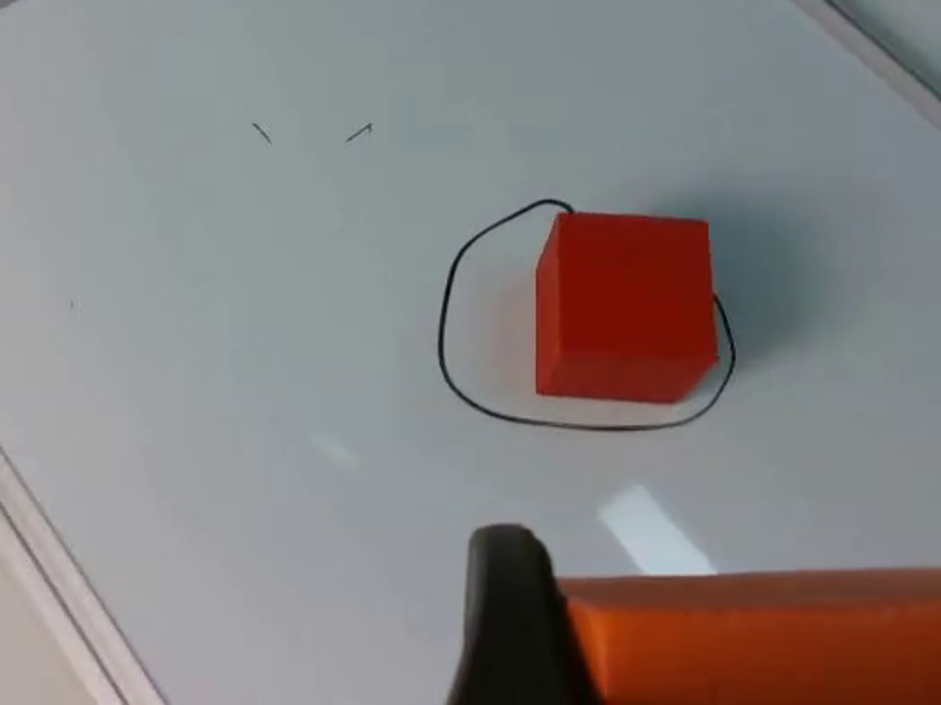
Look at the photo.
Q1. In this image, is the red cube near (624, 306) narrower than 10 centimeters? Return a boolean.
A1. true

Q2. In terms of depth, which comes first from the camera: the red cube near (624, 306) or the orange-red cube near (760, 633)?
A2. the orange-red cube

